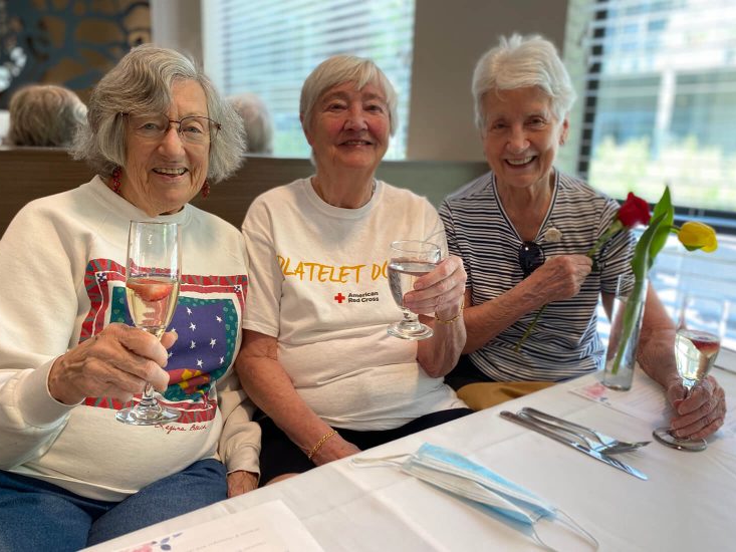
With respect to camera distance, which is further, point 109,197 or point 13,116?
point 13,116

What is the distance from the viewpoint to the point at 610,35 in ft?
8.90

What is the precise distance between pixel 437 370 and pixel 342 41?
3198mm

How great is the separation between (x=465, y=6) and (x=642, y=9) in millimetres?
820

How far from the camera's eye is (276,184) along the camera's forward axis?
79.3 inches

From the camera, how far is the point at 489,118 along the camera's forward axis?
1668mm

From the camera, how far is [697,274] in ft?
8.24

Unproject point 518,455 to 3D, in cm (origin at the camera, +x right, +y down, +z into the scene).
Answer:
(26, 31, 96)

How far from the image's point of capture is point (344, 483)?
2.80 feet

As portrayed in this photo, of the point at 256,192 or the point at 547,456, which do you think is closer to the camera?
the point at 547,456

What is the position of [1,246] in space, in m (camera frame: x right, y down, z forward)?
(-0.70, -0.06, 1.05)

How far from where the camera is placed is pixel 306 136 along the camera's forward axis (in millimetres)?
1558

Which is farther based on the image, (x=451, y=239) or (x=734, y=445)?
(x=451, y=239)

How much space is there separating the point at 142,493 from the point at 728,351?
160 cm

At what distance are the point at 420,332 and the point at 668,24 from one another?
7.57 ft

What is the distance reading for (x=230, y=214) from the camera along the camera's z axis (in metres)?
1.90

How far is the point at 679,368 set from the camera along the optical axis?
1.15 m

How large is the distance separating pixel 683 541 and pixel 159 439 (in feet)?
3.05

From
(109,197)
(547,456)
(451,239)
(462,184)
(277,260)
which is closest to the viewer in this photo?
(547,456)

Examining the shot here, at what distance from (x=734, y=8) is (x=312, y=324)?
2263 millimetres

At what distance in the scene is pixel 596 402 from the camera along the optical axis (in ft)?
3.96

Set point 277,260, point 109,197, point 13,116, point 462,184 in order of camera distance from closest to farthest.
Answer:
point 109,197 → point 277,260 → point 13,116 → point 462,184

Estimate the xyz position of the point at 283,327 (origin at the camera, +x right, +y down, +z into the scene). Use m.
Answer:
(-0.22, 0.13, 1.41)
